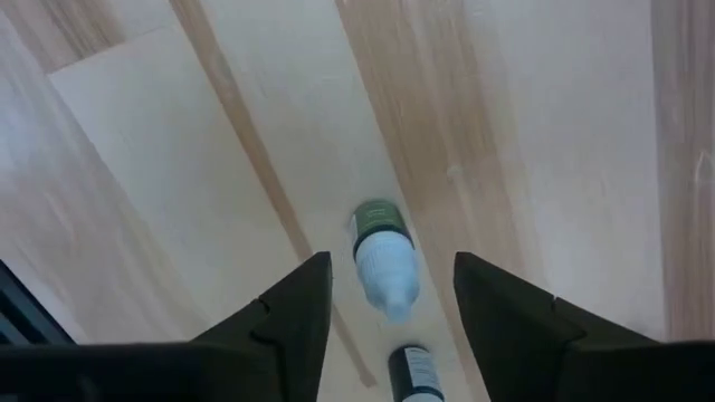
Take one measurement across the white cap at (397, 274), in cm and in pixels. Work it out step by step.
True span ≈ 1.6 cm
Opposite edges: (362, 282), (417, 271)
Span in the image = √((417 − 362)² + (282 − 271)²) = 56 px
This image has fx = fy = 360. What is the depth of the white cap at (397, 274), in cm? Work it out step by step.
Distance = focal length × true span / span in the image = 360 × 1.6 / 56 = 10.3 cm
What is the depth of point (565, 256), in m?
0.143
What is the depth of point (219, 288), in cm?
14.1
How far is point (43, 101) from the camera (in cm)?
11.4
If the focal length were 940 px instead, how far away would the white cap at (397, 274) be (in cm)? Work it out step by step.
Distance = focal length × true span / span in the image = 940 × 1.6 / 56 = 26.9 cm
